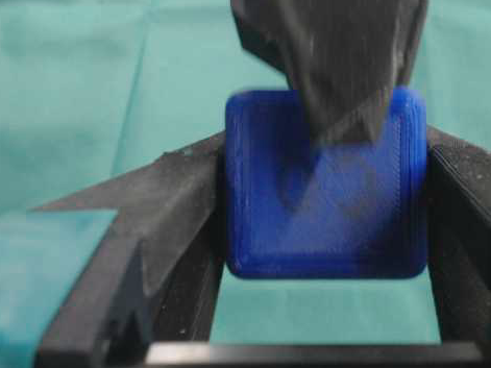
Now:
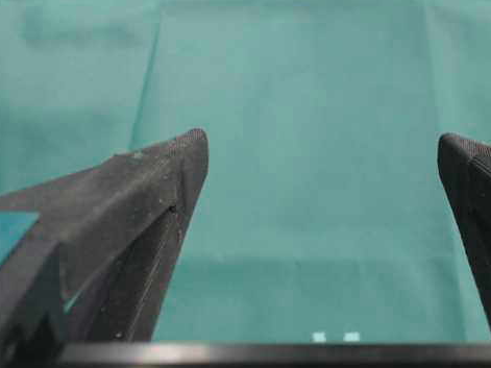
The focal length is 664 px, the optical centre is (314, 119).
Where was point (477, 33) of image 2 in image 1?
[477, 46]
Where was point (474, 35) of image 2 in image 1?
[474, 48]
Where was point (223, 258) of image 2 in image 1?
hidden
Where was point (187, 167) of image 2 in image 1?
on the gripper
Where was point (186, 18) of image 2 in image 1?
[174, 28]
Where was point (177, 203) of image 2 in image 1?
on the gripper
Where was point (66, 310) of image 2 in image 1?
on the gripper
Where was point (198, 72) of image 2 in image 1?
[186, 86]
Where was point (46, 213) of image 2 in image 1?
on the gripper
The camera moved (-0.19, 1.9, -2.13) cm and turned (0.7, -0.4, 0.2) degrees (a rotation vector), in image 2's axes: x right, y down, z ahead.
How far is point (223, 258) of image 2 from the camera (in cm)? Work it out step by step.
Match in image 1: hidden, so can't triangulate
Estimated depth ≈ 43.8 cm
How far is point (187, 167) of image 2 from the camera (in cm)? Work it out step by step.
Match in image 1: it moves with the camera, so can't triangulate
Estimated depth ≈ 14.7 cm
